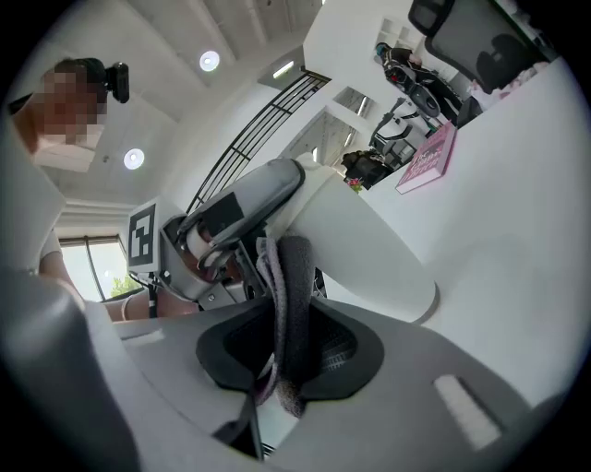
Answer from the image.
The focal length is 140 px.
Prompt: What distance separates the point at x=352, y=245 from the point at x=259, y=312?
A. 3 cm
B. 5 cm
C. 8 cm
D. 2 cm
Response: C

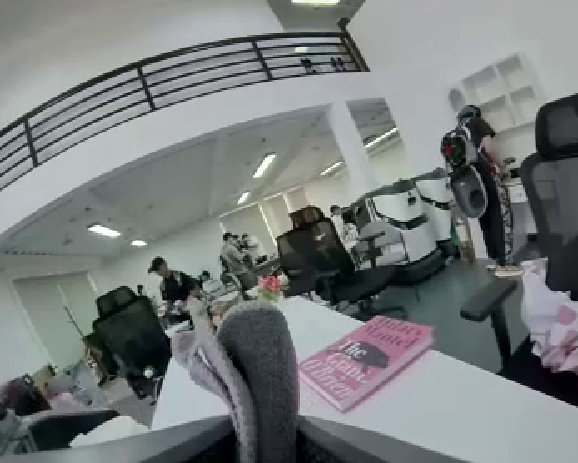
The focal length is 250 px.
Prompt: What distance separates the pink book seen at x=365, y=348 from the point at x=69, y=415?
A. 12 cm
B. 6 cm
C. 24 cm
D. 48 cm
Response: D

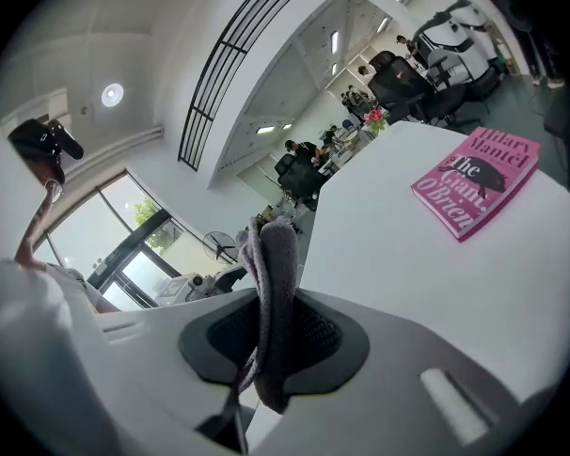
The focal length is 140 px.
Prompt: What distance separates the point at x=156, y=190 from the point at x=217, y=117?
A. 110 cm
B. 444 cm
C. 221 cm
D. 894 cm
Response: C

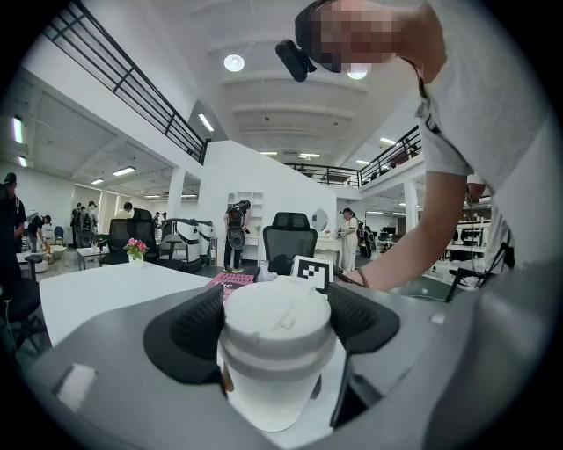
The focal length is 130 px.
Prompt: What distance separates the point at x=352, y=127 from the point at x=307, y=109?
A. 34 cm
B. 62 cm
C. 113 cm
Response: C

